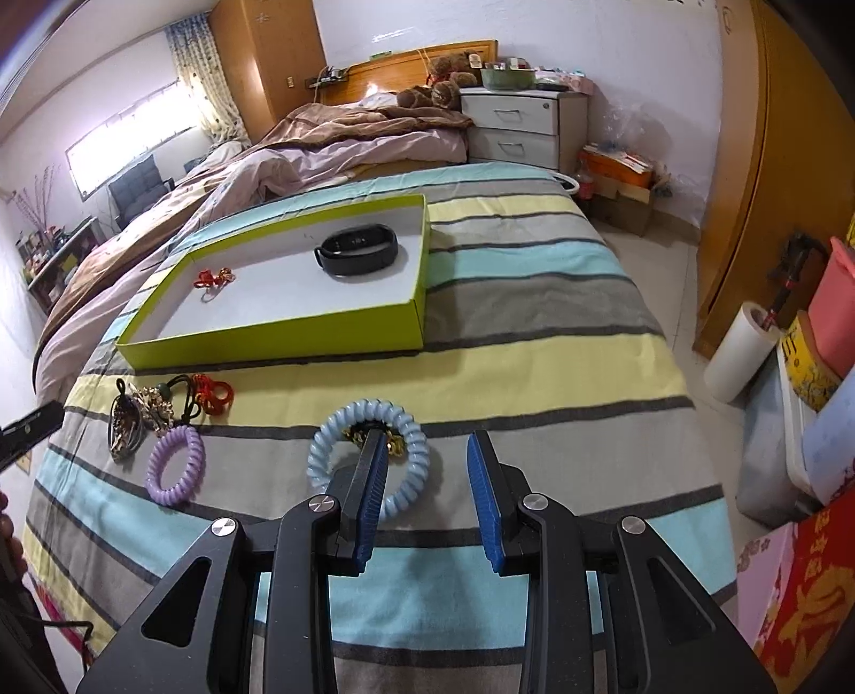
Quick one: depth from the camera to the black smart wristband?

10.4in

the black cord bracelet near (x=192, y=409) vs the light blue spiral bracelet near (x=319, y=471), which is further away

the black cord bracelet

